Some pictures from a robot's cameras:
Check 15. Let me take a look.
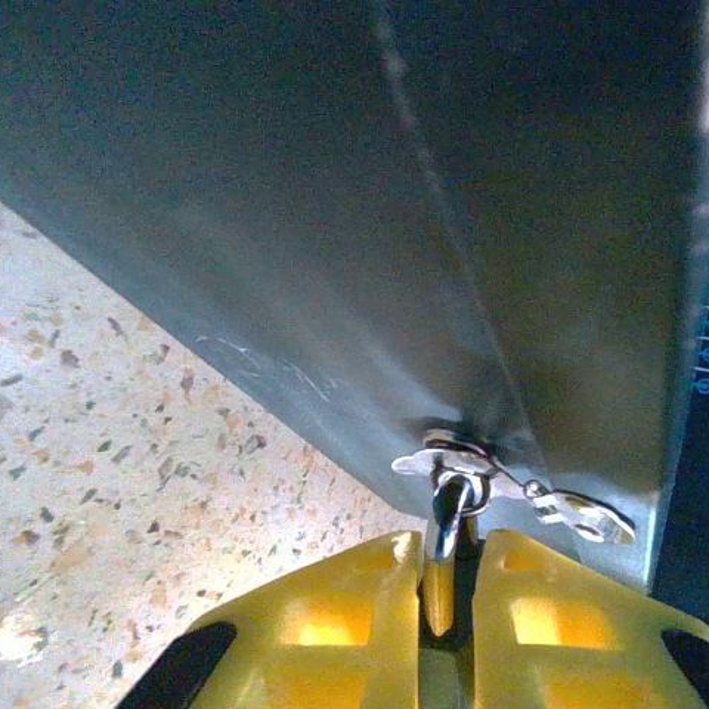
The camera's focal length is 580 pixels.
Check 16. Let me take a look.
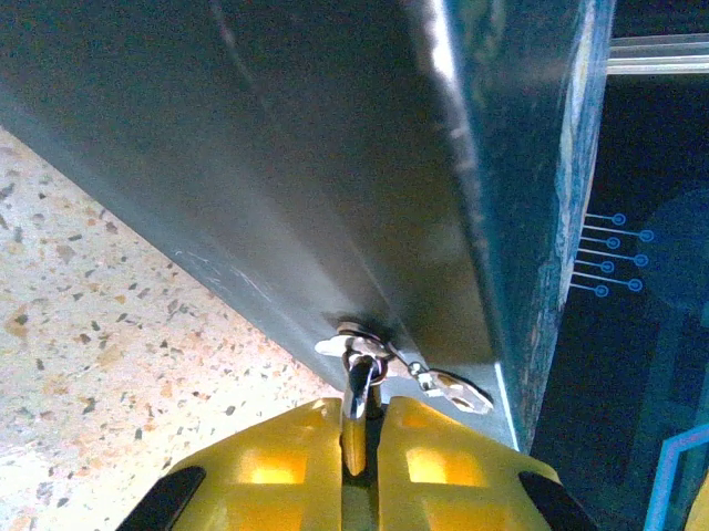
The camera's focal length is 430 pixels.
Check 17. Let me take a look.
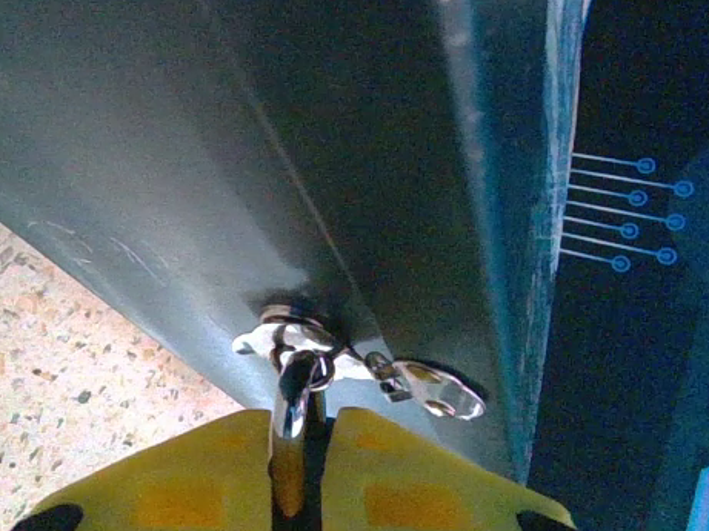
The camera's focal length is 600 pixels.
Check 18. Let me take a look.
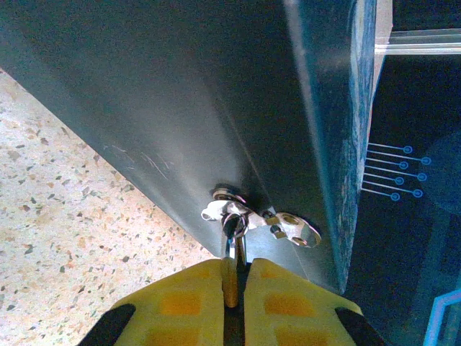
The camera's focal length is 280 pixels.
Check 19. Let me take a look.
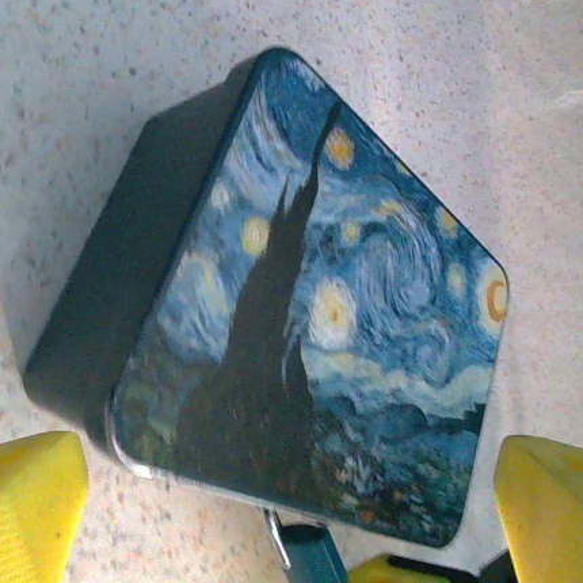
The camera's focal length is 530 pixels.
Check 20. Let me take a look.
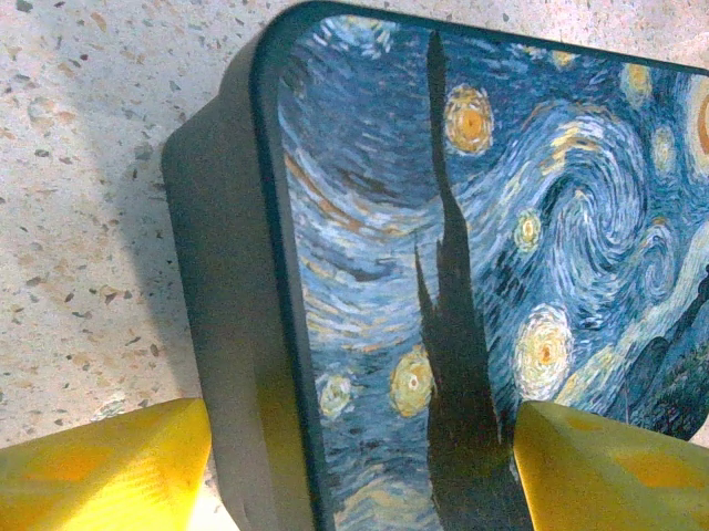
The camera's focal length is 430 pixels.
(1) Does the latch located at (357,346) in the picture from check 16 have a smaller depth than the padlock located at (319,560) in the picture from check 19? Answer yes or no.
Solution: Yes
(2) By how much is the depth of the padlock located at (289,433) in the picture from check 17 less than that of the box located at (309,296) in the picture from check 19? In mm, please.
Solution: 89 mm
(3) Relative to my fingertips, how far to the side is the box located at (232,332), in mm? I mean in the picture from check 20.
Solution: Left by 25 mm
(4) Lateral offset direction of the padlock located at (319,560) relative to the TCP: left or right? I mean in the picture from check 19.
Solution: Right
